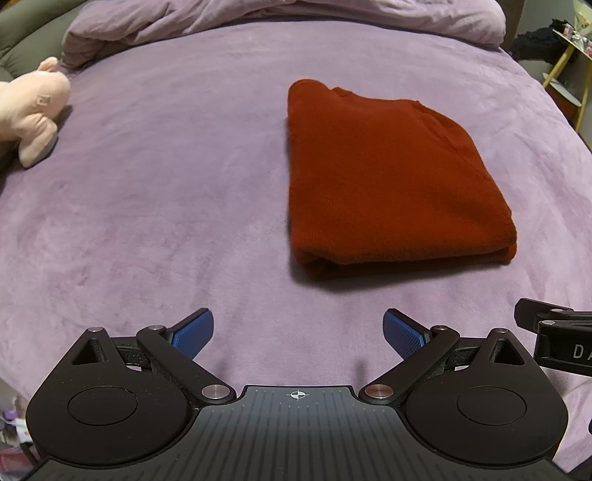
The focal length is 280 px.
the depth at the spot at pixel (276,88)?
=> I'd say 15.5 in.
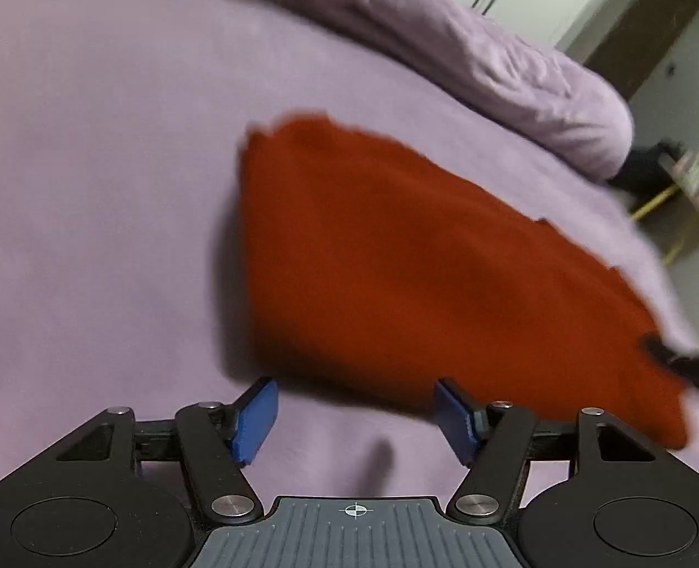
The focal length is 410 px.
the depth at the spot at pixel (641,554)?
=> I'd say 1.6 in.
